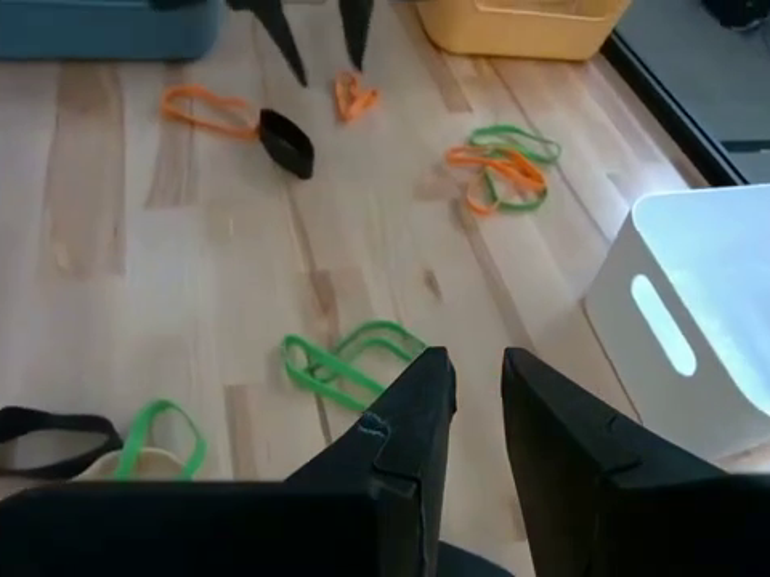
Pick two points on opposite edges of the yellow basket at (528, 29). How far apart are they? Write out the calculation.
Real size: about 17.7 cm
Edges: (425, 30), (611, 30)
Size in pixels = 611 - 425 = 186 px
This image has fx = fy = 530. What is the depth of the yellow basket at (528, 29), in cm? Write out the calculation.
Distance = focal length * real size / size in pixels = 530 * 17.7 / 186 = 50.4 cm
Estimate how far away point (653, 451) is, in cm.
6.5
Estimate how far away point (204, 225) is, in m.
0.319
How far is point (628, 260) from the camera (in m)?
0.287
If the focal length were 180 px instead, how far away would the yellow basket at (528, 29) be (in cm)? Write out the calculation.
Distance = focal length * real size / size in pixels = 180 * 17.7 / 186 = 17.1 cm
